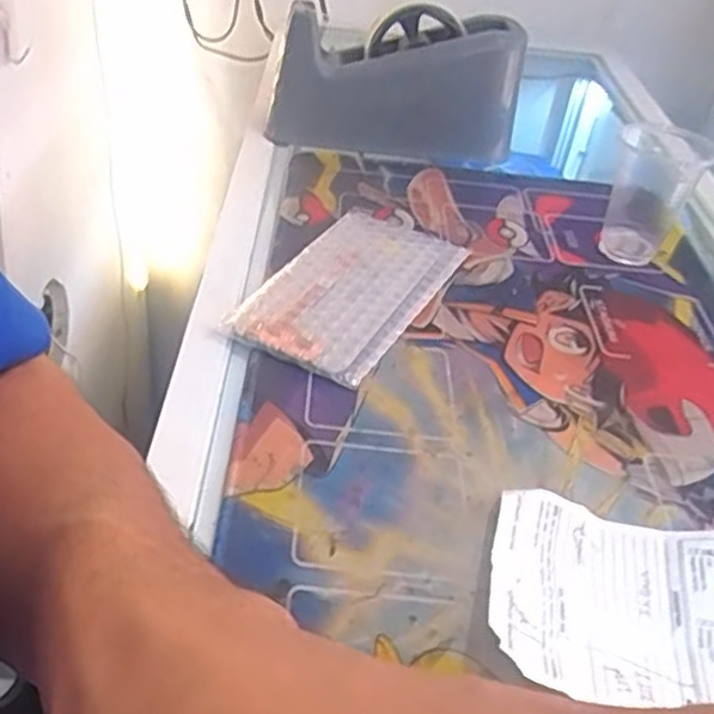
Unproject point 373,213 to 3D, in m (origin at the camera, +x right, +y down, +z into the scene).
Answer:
(0.012, -0.102, 0.556)

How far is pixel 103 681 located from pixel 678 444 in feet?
1.101

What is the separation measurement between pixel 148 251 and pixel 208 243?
8.6 centimetres

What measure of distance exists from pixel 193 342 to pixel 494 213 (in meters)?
0.262

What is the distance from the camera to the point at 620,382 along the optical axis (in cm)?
44.0

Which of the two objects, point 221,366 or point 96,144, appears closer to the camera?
point 221,366

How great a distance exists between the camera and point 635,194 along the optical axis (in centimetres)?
61.4

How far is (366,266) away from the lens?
48.8cm

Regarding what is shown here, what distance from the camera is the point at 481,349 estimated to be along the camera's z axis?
17.63 inches

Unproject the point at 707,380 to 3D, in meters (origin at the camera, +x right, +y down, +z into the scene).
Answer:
(0.196, 0.014, 0.448)

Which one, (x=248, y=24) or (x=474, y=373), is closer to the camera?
(x=474, y=373)

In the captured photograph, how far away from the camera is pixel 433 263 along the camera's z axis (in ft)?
1.634

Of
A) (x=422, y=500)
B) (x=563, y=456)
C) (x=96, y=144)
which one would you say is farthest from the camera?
(x=96, y=144)

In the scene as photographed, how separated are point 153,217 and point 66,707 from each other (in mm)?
984

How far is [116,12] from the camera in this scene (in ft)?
3.014

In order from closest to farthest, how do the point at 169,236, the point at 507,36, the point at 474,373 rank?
1. the point at 474,373
2. the point at 507,36
3. the point at 169,236

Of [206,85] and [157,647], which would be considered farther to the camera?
[206,85]

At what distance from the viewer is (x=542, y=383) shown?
430mm

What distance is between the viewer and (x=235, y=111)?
0.986 metres

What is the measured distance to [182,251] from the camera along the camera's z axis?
3.648 ft

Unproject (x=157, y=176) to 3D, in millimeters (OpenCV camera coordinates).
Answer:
(-267, -241, 1026)

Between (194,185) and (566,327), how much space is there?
0.713 meters

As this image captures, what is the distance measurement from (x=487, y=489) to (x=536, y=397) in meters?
0.077
